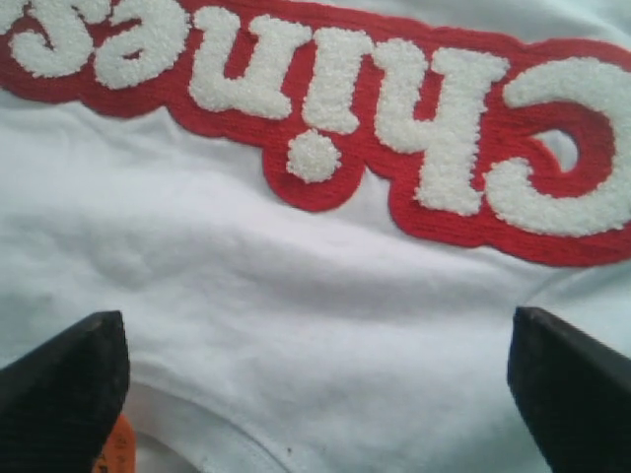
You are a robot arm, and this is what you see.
After a horizontal flip of the picture, which one should I tell a viewer is the leftmost, the orange neck tag @ column 117, row 447 or the red strip @ column 347, row 163?
A. the red strip
B. the orange neck tag
-> A.
If this image had been mistakenly mirrored left-to-right, on which side of the orange neck tag @ column 117, row 447 would the red strip @ column 347, row 163 appear, right or left?
A. right
B. left
-> B.
If you spun the picture half a turn, which of the red strip @ column 347, row 163 or the orange neck tag @ column 117, row 447 would sit lower in the frame?
A. the red strip
B. the orange neck tag
-> A.
